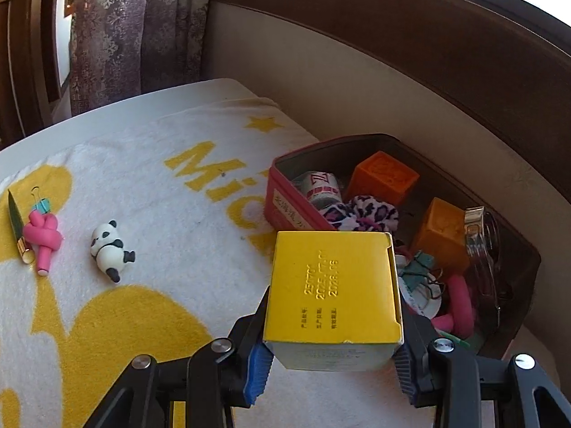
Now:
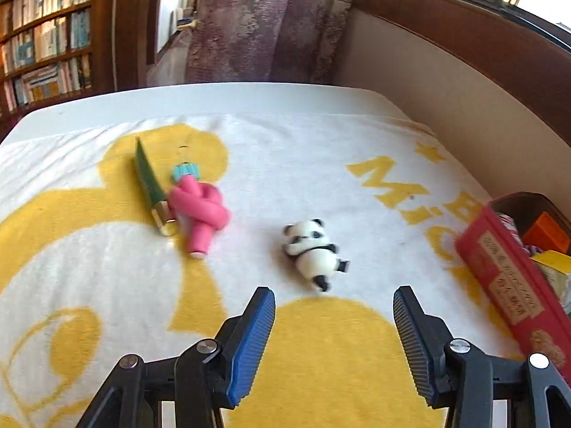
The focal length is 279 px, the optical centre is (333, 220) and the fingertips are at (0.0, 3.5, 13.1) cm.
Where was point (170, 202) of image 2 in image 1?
[24, 237]
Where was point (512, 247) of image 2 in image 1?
[297, 200]
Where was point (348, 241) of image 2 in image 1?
[148, 232]
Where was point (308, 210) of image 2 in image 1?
[120, 213]
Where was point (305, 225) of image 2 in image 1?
[100, 228]
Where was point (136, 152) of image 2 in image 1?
[8, 203]
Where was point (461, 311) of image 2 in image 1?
[256, 279]
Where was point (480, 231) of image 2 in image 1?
[272, 191]
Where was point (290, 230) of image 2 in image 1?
[93, 236]
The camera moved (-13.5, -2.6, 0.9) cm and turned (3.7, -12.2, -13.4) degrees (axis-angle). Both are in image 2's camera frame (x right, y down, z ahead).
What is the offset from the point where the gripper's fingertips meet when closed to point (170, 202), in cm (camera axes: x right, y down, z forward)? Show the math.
Same point in image 1: (24, 237)
Lens distortion: too large to triangulate
Depth by eye ~ 19.1 cm
Right of the camera ~ -12.8 cm
Down from the camera ~ -1.4 cm
From the fingertips = (right, down, depth) - fingertips = (-12.8, -1.4, 19.1) - (0.0, 3.5, 13.1) = (-12.8, -4.9, 6.0) cm
Would closing now pinch that exact spot? no
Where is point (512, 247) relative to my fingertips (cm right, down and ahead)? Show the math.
Same point in image 1: (297, 200)
Lens distortion: too large to triangulate
Depth by eye ~ 20.4 cm
Right of the camera ~ 15.4 cm
Down from the camera ~ 2.4 cm
From the fingertips = (right, down, depth) - fingertips = (15.4, 2.4, 20.4) - (0.0, 3.5, 13.1) = (15.4, -1.1, 7.3) cm
Would closing now pinch that exact spot? no
